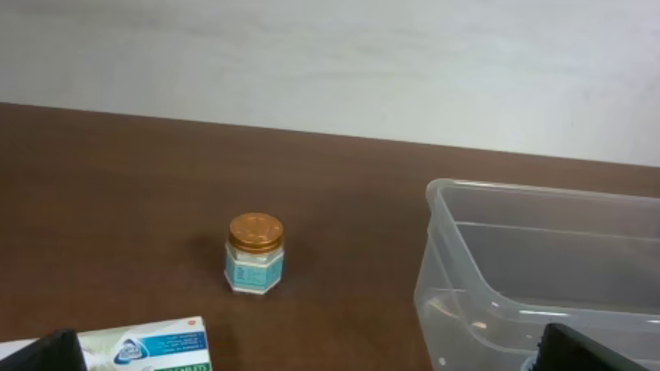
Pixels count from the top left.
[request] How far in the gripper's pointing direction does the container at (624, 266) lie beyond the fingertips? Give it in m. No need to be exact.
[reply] It's 0.23m.
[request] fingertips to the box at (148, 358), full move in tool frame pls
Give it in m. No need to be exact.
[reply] The TCP reaches the box at (148, 358) after a tool-frame translation of 0.09m to the left, 0.13m down and 0.12m forward.
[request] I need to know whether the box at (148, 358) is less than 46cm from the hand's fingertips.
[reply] Yep.
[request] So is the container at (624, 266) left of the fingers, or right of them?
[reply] From what I can see, right.
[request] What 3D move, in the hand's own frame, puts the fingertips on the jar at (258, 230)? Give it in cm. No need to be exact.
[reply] Move the gripper 4cm to the left, 11cm down and 22cm forward.
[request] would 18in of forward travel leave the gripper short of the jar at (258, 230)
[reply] Nope.
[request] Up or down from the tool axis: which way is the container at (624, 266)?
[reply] It's down in the gripper's frame.
